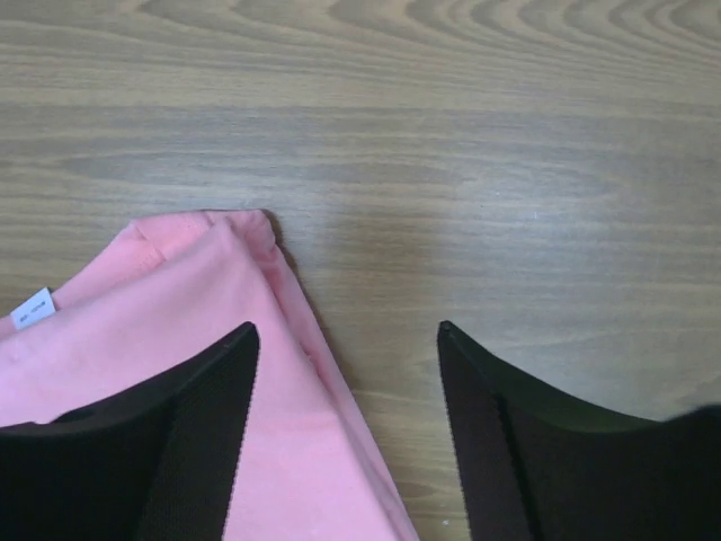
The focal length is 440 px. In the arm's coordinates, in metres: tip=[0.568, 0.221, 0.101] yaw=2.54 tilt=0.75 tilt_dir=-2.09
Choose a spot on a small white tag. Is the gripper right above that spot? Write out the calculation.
Small white tag: pixel (38, 307)
Where the gripper would land: (362, 293)
Error right in the picture ≈ -0.172 m
Error up in the picture ≈ -0.007 m
Picture right, in the arm's axes = (cos(yaw), sin(yaw)) = (cos(2.54), sin(2.54)) = (-0.824, 0.566)
Picture up, in the arm's axes = (-sin(yaw), cos(yaw)) = (-0.566, -0.824)
Move = error right × picture right + error up × picture up = -0.172 × (-0.824, 0.566) + (-0.007) × (-0.566, -0.824) = (0.146, -0.092) m
Target = tip + move = (0.568, 0.221) + (0.146, -0.092) = (0.714, 0.129) m
Length of the move = √(0.146² + (-0.092)²) = 0.173 m
Lined up (within 0.02 m)? 0.173 ≥ 0.02, so no
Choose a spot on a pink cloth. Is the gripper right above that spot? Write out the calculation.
Pink cloth: pixel (178, 278)
Where the gripper would land: (362, 293)
Error right in the picture ≈ -0.081 m
Error up in the picture ≈ 0.011 m
Picture right, in the arm's axes = (cos(yaw), sin(yaw)) = (cos(2.54), sin(2.54)) = (-0.824, 0.566)
Picture up, in the arm's axes = (-sin(yaw), cos(yaw)) = (-0.566, -0.824)
Move = error right × picture right + error up × picture up = -0.081 × (-0.824, 0.566) + 0.011 × (-0.566, -0.824) = (0.061, -0.055) m
Target = tip + move = (0.568, 0.221) + (0.061, -0.055) = (0.629, 0.166) m
Length of the move = √(0.061² + (-0.055)²) = 0.082 m
Lined up (within 0.02 m)? 0.082 ≥ 0.02, so no
